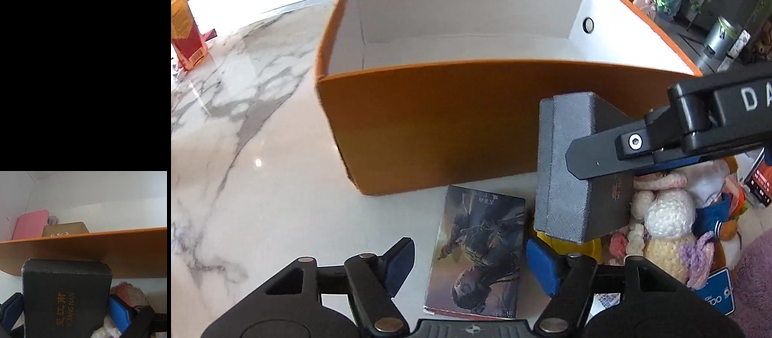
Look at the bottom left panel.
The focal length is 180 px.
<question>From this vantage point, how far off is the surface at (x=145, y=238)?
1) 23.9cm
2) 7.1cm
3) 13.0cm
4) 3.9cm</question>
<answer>3) 13.0cm</answer>
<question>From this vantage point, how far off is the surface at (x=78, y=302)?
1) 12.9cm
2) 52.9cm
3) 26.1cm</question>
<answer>1) 12.9cm</answer>
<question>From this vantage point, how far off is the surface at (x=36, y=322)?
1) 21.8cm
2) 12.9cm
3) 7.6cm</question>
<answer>2) 12.9cm</answer>
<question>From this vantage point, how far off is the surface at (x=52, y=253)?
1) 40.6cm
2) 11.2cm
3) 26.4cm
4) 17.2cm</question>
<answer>4) 17.2cm</answer>
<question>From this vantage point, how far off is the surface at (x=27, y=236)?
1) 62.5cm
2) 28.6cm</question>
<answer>2) 28.6cm</answer>
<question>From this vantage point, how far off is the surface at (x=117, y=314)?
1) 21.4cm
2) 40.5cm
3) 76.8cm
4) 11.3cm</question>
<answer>4) 11.3cm</answer>
